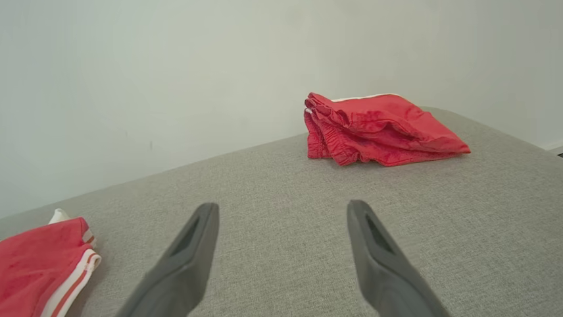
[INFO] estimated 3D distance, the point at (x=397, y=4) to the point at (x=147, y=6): 17.2 in
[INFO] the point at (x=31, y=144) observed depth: 23.7 in
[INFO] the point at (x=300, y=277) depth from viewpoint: 9.1 in
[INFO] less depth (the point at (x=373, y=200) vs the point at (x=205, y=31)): The point at (x=373, y=200)
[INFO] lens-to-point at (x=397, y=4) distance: 24.5 in
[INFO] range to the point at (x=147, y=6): 22.2 in
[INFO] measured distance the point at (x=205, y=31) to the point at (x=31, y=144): 14.8 in
